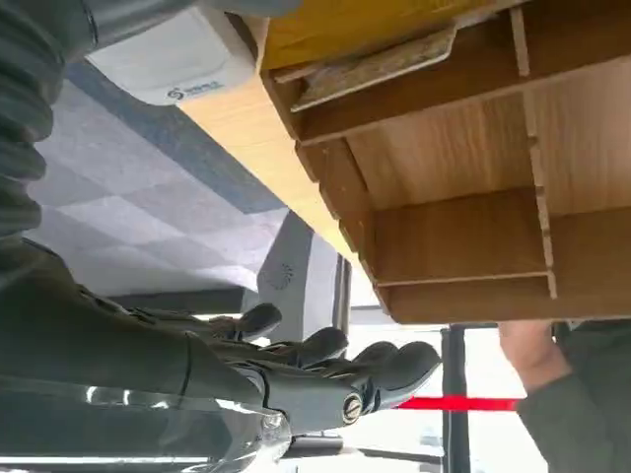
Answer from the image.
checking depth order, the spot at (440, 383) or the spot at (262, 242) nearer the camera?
the spot at (262, 242)
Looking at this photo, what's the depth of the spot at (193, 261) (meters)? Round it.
~2.8 meters
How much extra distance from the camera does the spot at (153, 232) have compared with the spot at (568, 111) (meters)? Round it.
~2.2 meters
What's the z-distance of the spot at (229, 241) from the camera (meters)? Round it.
~2.4 meters
